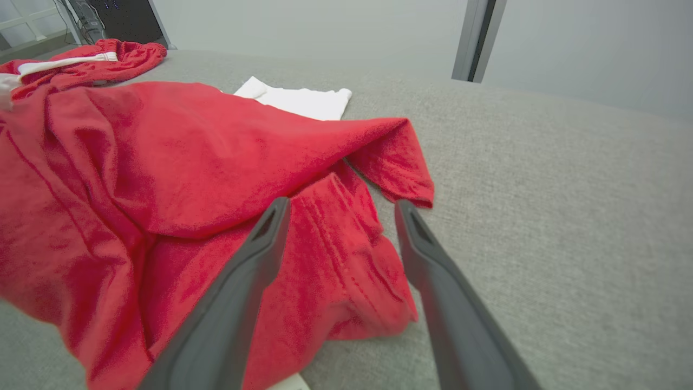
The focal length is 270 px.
Operator: What is the depth value of the garment at 190,163? Answer in a sentence.
Robot: It's 0.152m away.
Operator: am i right that point 577,330 is further from camera than point 220,44
Return a boolean.
Robot: false
Operator: Quick one: depth of point 345,89? Answer in a sentence.
Robot: It's 0.279m away.
Operator: Is the separation between point 516,21 and the camera under 0.35m? Return a boolean.
Robot: false
